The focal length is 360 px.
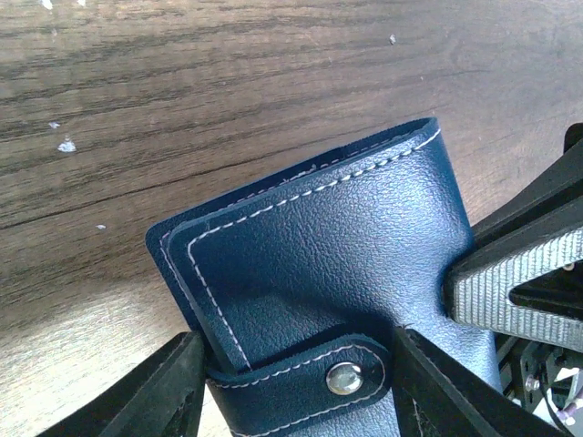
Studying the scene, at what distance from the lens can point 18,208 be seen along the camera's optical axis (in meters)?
0.117

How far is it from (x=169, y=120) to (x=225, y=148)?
26mm

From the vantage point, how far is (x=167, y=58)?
14.3cm

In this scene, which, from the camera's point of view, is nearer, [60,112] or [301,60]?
[60,112]

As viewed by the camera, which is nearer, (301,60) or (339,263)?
(339,263)

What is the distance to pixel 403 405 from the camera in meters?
0.085

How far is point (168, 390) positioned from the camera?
7.1 centimetres

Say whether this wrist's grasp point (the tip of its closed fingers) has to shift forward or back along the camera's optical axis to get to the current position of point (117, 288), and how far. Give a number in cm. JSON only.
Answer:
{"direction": "forward", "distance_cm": 4.1}

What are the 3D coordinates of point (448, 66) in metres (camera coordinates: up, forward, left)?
(0.113, 0.258, -0.112)

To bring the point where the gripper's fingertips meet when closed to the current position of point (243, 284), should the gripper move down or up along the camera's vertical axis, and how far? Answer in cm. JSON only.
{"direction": "up", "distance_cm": 2.0}

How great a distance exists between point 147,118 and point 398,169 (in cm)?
10.4

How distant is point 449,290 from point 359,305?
2.6 cm

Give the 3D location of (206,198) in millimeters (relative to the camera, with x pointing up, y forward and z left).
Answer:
(10, 155, 38)

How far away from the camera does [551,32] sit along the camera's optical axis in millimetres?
361

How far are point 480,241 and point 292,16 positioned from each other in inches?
5.64

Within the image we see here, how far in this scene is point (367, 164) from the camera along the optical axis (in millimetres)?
81

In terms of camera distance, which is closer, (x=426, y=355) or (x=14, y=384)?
(x=426, y=355)

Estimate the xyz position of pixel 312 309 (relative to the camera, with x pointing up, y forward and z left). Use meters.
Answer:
(-0.021, 0.087, -0.004)

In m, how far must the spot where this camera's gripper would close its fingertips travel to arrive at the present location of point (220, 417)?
0.094

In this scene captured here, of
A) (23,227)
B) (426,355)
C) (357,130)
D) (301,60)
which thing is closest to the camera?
(426,355)

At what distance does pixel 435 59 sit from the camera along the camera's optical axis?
0.817ft

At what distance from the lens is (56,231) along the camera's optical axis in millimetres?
124

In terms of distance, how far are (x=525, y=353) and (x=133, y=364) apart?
34.3 cm

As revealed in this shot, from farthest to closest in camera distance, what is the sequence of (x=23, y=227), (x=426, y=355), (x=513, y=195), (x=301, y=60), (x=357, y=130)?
1. (x=513, y=195)
2. (x=357, y=130)
3. (x=301, y=60)
4. (x=23, y=227)
5. (x=426, y=355)

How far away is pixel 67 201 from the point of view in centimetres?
12.5

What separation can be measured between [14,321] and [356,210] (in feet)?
0.391

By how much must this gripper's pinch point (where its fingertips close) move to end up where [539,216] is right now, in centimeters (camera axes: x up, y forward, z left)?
(3.6, 0.7, -7.0)
